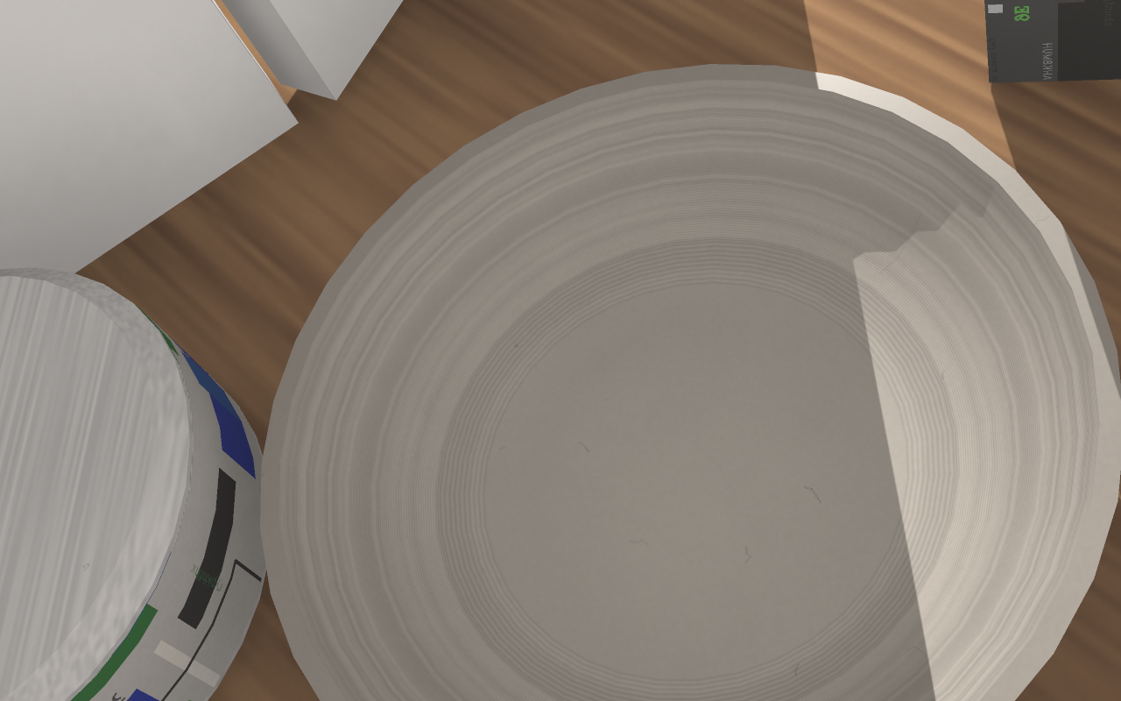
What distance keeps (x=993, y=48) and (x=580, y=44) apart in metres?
0.076

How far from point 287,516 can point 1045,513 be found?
0.105m

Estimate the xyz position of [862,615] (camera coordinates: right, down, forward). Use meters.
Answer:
(0.041, 0.036, 0.199)

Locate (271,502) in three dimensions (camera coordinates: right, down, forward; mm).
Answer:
(-42, 22, 213)

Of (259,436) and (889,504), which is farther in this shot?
(259,436)

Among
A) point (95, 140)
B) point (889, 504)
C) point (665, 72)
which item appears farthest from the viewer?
point (95, 140)

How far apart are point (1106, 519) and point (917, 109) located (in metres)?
0.068

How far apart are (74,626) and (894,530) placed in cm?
11.4

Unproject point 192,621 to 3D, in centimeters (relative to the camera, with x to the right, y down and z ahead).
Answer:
(-5.4, 3.9, 21.3)

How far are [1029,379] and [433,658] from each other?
9.1 cm

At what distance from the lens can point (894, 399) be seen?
21.4cm

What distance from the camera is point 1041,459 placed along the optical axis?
19.3 cm

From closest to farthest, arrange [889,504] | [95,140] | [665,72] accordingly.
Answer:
[889,504] → [665,72] → [95,140]

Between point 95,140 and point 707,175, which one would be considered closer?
point 707,175

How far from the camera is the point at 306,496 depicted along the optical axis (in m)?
0.216

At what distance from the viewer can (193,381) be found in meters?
0.224

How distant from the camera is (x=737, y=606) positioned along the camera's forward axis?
0.206 meters

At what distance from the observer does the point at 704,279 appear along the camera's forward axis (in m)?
0.233

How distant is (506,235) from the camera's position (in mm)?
237

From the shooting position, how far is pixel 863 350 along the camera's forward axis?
0.719ft

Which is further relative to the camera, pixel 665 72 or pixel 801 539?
pixel 665 72

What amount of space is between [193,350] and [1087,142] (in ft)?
0.510

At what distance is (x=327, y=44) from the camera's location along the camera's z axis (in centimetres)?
27.0
